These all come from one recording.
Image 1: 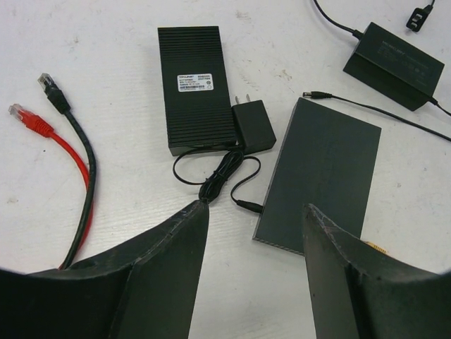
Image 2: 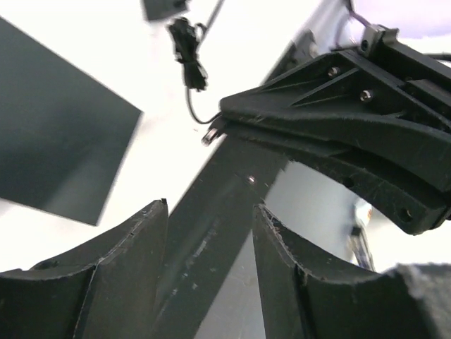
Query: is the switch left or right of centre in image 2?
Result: left
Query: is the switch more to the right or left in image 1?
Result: right
